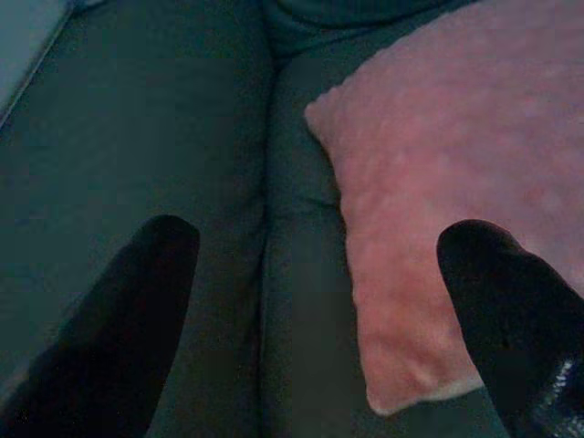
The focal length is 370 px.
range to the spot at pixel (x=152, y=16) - 0.296 m
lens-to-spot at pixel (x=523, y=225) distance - 0.135 m
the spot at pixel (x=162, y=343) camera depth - 0.076 m
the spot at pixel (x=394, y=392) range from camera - 0.148 m
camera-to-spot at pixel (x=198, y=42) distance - 0.308 m
